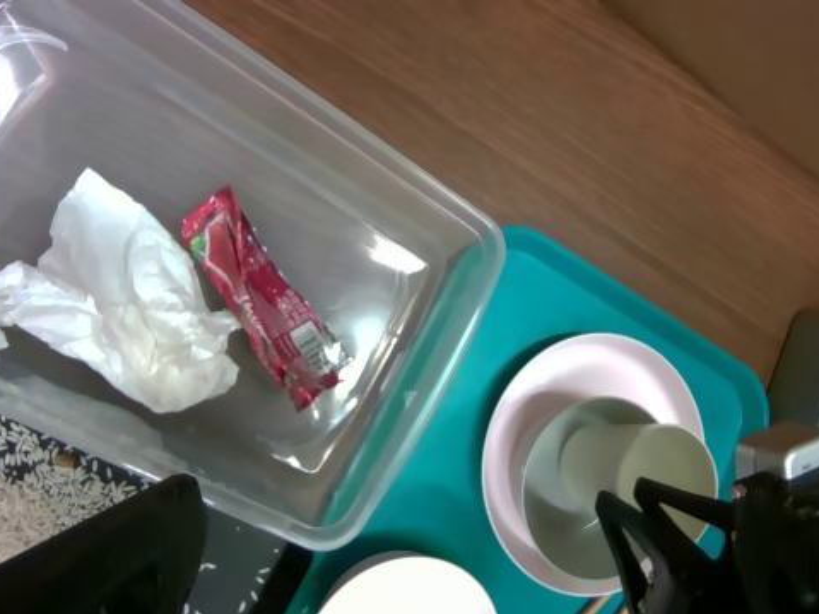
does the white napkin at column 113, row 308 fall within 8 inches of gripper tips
No
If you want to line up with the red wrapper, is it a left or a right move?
Left
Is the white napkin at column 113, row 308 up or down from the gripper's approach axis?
Down
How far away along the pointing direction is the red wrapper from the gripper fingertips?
9.0 inches
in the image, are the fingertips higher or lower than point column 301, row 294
Lower
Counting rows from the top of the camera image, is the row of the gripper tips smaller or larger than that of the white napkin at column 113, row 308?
Larger
